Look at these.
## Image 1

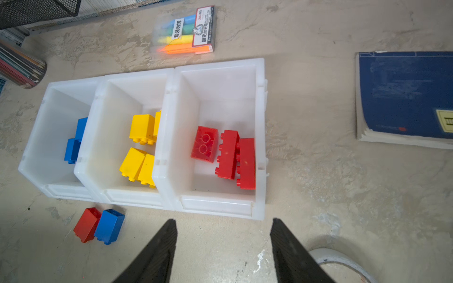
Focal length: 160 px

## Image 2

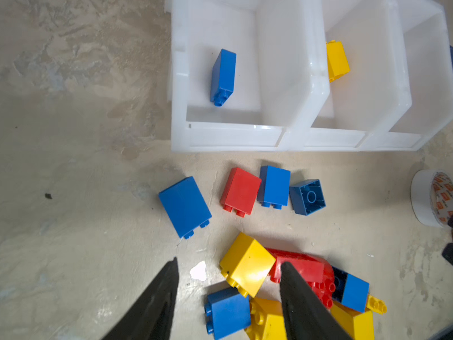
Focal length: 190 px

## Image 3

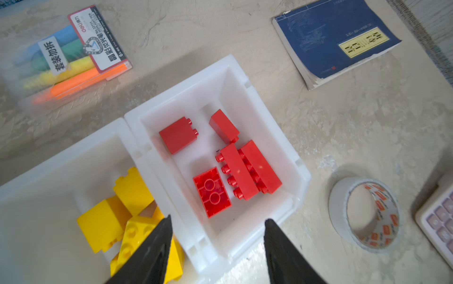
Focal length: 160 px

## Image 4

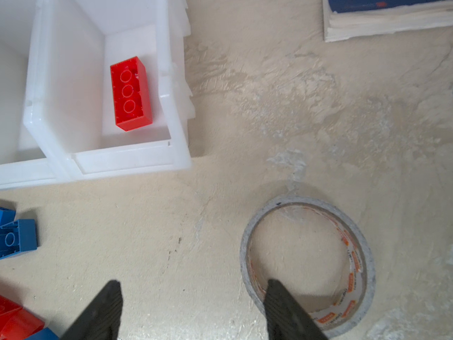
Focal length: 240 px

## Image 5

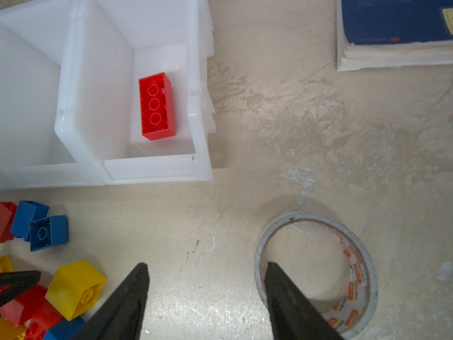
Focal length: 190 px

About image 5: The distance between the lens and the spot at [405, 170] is 18.9 centimetres.
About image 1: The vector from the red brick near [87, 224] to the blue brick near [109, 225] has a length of 4.6 centimetres.
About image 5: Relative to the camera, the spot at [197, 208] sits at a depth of 20.7 centimetres.
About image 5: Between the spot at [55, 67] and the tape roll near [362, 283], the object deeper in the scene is the spot at [55, 67].
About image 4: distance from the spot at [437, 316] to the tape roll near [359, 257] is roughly 6.6 centimetres
